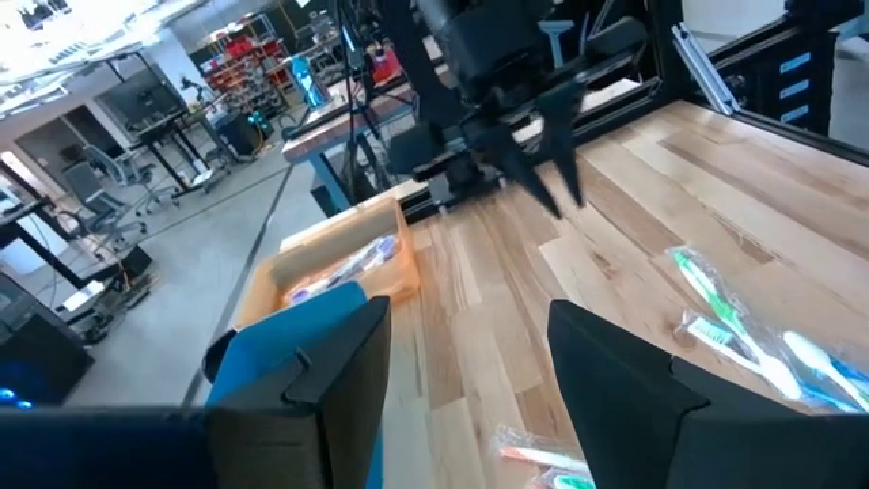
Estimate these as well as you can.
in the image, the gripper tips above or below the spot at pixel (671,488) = above
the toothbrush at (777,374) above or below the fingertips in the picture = below
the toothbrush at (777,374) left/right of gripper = right
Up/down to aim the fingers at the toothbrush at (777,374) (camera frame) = down
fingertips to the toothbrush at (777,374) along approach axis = 16 cm
